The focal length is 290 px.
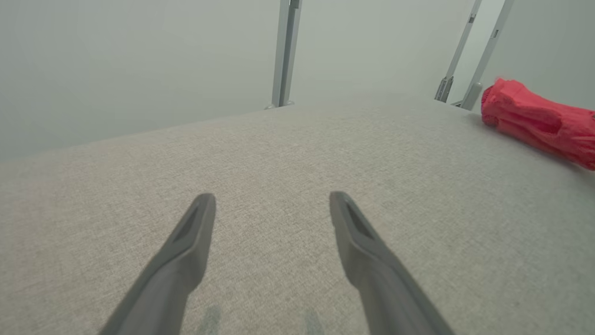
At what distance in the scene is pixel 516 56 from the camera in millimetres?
1152

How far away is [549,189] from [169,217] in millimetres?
348

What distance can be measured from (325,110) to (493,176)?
0.219 meters

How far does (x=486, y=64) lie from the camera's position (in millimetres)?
1248

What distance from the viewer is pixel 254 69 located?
68.7 cm

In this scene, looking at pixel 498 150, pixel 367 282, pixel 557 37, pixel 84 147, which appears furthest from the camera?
pixel 557 37

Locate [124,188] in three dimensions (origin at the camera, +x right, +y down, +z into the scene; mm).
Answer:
(-125, 15, 199)

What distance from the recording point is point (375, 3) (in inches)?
33.01

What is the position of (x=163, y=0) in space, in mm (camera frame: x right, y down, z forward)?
(-236, -295, 498)

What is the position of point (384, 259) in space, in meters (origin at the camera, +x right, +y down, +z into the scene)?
(0.022, 0.024, 0.075)

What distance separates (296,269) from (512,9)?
144.2 centimetres

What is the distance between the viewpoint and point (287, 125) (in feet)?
1.134

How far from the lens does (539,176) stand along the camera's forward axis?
1.033ft

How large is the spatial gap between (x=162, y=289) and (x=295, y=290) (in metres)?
0.096

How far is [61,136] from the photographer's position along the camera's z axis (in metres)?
0.481

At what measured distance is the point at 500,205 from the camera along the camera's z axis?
24.9cm

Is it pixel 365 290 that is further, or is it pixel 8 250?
pixel 8 250

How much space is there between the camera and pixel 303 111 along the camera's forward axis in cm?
41.4

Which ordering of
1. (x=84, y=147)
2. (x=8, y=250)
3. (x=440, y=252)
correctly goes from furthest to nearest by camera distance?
(x=84, y=147) > (x=440, y=252) > (x=8, y=250)

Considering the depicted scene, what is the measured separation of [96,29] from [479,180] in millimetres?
580

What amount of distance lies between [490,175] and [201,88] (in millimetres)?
545

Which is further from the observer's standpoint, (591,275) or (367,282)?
(591,275)
